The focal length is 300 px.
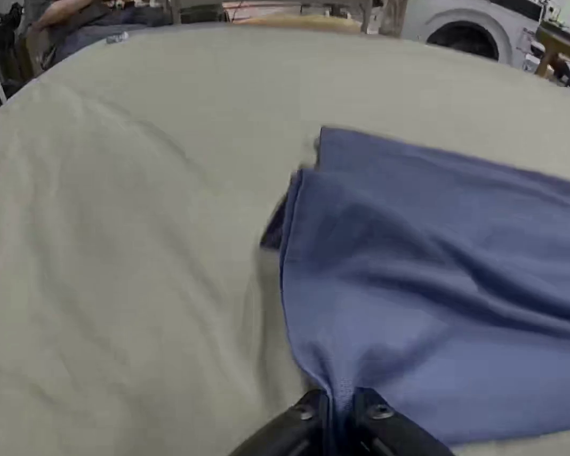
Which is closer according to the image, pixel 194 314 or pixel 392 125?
pixel 194 314

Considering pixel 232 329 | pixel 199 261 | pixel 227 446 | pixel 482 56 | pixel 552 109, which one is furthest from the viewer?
pixel 482 56

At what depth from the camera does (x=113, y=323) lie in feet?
0.556

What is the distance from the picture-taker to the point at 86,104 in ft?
1.251

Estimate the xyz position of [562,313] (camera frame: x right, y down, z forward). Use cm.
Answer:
(18.7, 5.5, 14.0)

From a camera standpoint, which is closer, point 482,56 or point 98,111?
point 98,111

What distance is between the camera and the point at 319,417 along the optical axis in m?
0.081

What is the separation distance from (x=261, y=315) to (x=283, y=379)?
0.131 feet

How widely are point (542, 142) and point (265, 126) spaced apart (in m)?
0.410

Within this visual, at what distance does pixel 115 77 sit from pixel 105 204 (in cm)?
36.3

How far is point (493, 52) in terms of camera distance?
3.164 feet

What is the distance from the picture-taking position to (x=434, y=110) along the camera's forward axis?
36.2cm

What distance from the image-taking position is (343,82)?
0.404m

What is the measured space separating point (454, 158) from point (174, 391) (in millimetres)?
292

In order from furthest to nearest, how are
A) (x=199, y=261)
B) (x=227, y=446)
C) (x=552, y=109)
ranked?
1. (x=552, y=109)
2. (x=199, y=261)
3. (x=227, y=446)

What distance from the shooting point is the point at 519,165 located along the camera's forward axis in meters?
0.283

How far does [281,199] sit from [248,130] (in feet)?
0.365

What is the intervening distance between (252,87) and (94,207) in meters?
0.252

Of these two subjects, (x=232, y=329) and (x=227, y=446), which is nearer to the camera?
(x=227, y=446)

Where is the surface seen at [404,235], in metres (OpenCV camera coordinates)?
(0.073, 0.004, 0.176)

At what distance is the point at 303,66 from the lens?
1.475ft

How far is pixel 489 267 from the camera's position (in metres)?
0.160

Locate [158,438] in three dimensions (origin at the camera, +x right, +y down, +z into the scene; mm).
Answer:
(-73, 109, 130)
